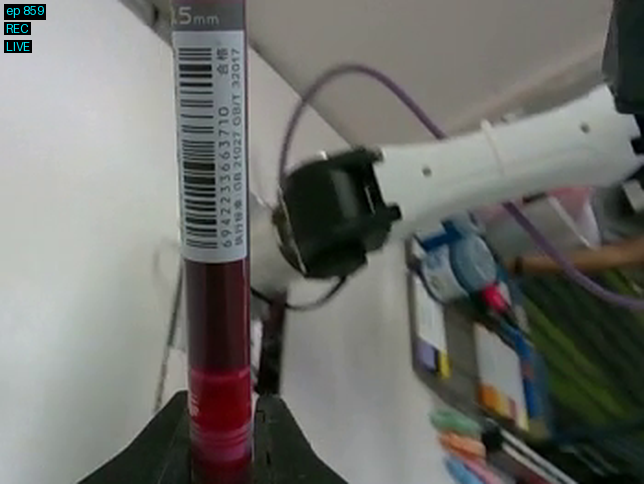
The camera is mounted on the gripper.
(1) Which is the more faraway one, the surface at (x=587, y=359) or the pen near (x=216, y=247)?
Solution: the surface at (x=587, y=359)
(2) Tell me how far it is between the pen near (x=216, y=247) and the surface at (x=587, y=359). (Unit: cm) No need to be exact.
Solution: about 362 cm
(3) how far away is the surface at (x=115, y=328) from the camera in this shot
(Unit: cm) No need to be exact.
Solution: about 51 cm
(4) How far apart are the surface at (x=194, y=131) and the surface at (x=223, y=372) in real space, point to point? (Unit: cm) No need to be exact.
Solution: about 3 cm
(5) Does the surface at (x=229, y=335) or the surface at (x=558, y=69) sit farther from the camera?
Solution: the surface at (x=558, y=69)
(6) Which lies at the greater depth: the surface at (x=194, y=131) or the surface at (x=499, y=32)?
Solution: the surface at (x=499, y=32)
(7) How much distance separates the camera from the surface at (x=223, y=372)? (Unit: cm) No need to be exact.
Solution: about 10 cm
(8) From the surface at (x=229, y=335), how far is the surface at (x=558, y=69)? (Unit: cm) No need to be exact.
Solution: about 82 cm
